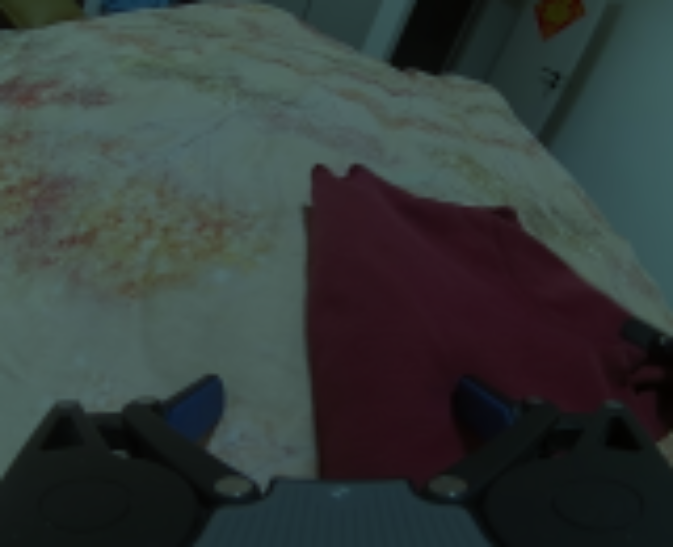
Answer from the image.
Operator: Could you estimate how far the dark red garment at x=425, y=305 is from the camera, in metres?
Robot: 0.174 m
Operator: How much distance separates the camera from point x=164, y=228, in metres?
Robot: 0.205 m
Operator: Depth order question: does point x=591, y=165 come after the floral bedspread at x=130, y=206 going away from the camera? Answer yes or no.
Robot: Yes
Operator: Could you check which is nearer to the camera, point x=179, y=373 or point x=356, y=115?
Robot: Point x=179, y=373
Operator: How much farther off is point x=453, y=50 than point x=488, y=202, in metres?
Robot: 3.075 m
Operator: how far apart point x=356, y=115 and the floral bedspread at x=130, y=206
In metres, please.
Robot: 0.395 m
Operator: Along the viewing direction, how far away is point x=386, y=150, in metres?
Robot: 0.438 m
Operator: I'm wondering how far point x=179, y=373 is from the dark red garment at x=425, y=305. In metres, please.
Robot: 0.119 m
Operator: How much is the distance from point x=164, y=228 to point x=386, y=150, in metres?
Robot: 0.314 m
